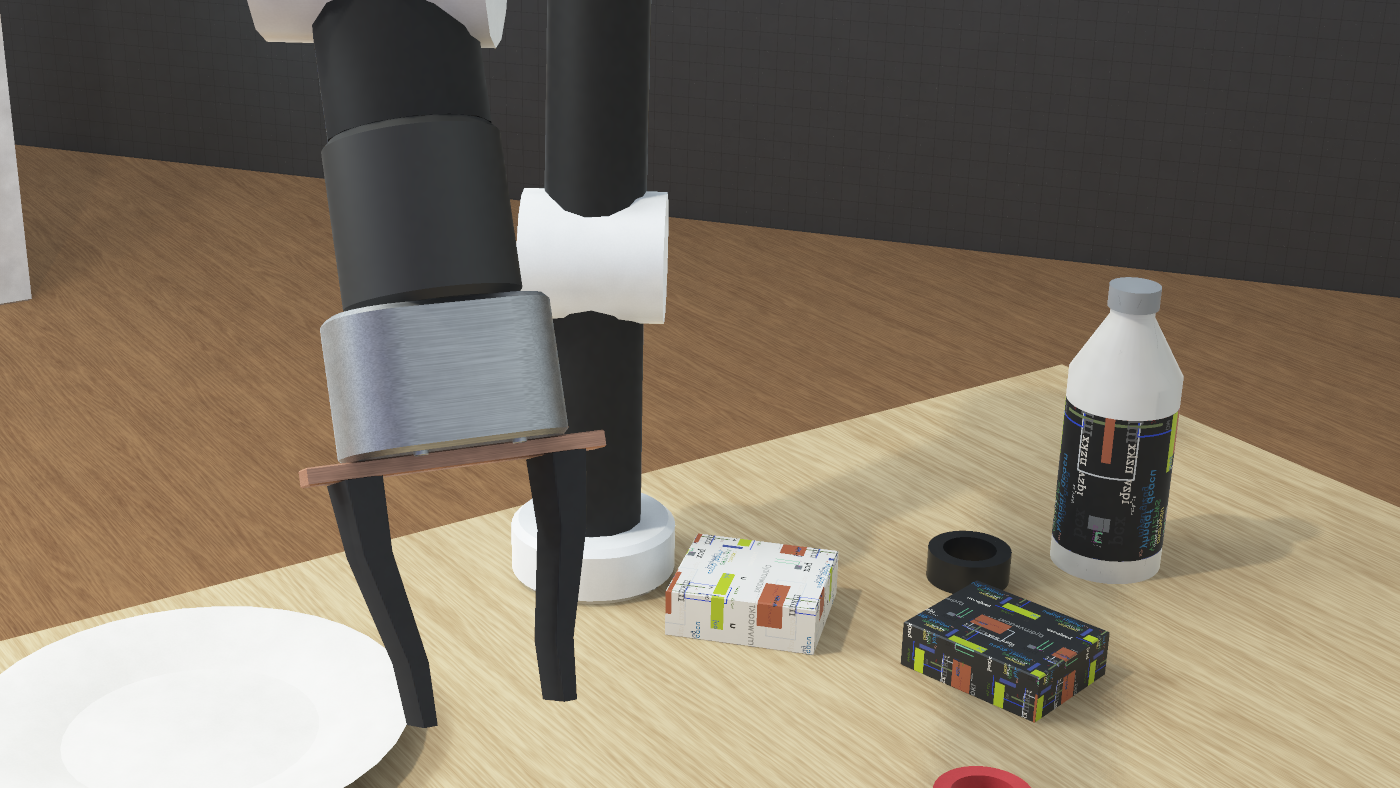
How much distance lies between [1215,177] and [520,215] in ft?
9.580

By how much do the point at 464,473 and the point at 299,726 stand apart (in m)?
1.873

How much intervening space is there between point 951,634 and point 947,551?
134 mm

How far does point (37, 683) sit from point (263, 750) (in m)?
0.133

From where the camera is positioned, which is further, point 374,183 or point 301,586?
point 301,586

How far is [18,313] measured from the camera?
343.7 cm

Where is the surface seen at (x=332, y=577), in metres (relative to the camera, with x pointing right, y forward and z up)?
(-0.217, 1.131, -0.108)

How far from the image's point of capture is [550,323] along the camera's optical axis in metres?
0.652

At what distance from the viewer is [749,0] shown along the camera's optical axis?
3.880 meters

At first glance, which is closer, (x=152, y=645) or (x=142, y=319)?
(x=152, y=645)

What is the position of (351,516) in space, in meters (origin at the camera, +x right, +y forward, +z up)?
(-0.114, 0.626, -0.040)

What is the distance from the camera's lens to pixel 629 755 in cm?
96.1

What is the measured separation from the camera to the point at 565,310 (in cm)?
105.9

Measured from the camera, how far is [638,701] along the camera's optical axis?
1.009 metres

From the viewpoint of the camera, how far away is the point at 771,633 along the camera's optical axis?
1.059 metres

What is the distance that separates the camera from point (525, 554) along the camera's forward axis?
1.112 meters

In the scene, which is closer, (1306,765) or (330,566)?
(1306,765)

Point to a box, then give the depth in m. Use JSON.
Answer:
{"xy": [1005, 650], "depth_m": 1.014}
